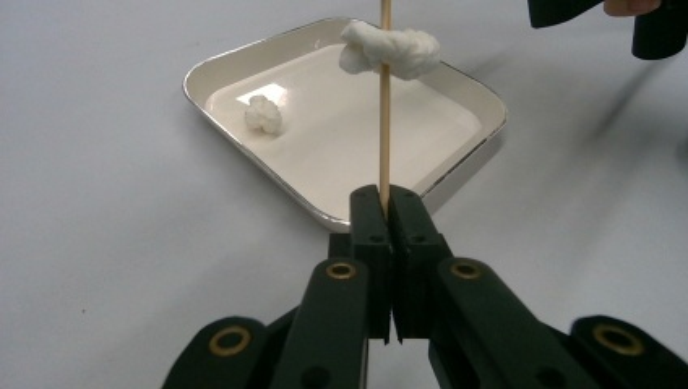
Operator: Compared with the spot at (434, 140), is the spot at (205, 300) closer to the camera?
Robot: yes
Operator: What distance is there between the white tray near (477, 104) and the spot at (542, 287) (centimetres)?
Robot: roughly 12.3 centimeters
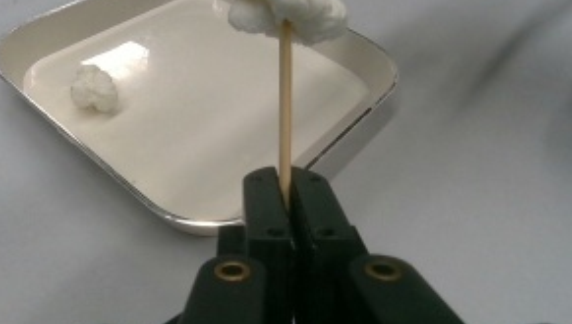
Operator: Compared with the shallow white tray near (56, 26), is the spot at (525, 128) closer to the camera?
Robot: no
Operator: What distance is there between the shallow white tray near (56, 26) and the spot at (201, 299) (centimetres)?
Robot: roughly 19.1 centimeters
